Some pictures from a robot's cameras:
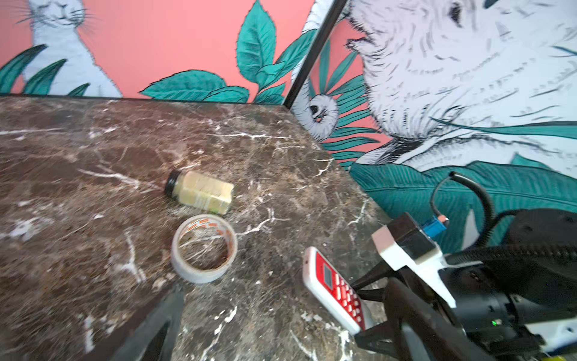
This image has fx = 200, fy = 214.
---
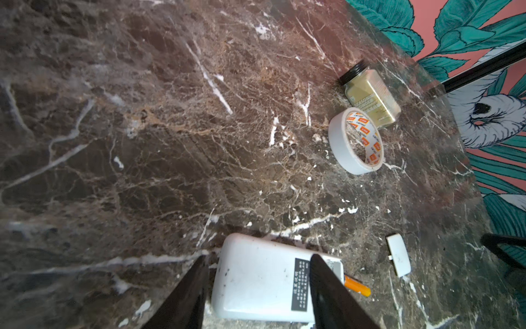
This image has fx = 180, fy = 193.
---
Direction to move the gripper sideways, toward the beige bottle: right.
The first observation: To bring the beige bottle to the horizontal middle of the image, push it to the right.
